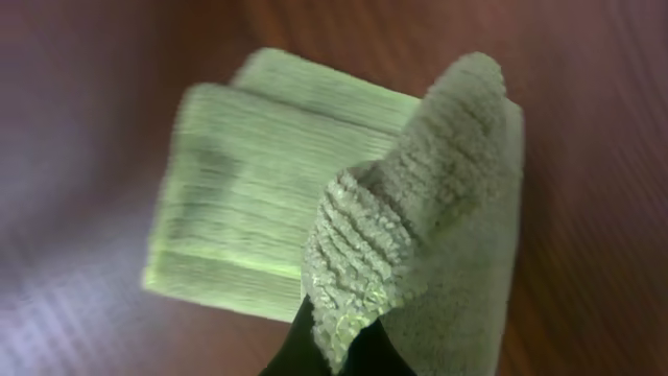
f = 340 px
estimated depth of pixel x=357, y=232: 84 mm
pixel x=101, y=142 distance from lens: 159 mm
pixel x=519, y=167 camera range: 193 mm
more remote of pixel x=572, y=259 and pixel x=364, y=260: pixel x=572, y=259
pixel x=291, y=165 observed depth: 172 mm
